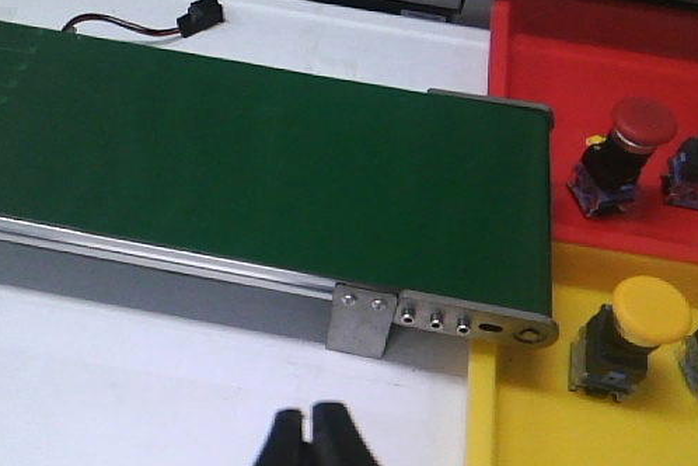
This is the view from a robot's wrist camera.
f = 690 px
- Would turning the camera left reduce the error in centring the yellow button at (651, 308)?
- No
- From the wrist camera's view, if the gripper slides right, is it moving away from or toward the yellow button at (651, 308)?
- Toward
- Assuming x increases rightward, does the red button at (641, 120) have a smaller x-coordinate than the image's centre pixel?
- No
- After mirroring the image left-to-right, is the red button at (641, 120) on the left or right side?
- Left
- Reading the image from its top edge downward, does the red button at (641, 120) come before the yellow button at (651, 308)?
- Yes
